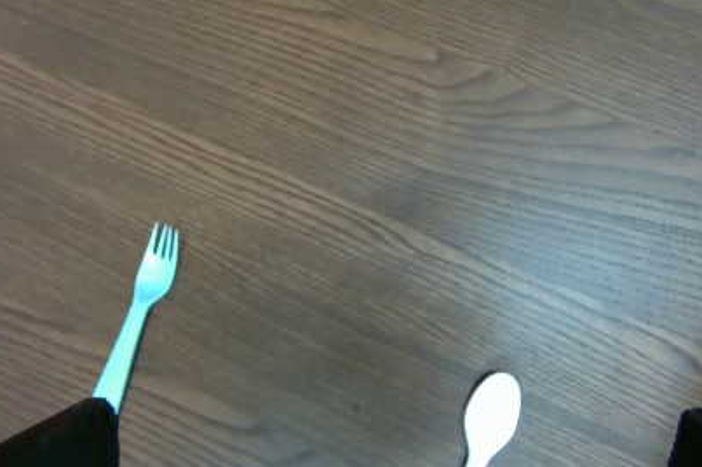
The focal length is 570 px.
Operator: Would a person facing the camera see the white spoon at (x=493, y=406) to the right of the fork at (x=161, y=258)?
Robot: no
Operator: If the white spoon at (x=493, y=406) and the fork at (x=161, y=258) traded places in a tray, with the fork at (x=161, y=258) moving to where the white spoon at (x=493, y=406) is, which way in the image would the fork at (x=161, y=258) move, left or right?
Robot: right
